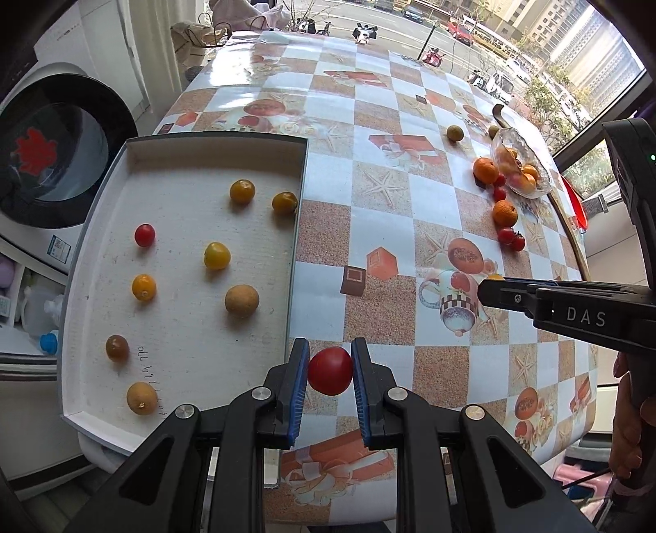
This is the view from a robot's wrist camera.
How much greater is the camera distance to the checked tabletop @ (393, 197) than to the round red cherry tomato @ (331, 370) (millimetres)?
137 mm
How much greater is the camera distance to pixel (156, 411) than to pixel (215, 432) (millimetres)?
88 mm
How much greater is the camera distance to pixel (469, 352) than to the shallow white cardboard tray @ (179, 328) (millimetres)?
46 mm
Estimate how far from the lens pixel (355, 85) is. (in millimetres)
302 mm
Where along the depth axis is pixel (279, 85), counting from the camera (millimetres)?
276 mm
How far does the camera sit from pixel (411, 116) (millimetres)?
300 mm
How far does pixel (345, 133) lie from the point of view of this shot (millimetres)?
265 mm
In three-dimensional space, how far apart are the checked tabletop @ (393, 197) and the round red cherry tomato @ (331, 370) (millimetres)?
199 mm
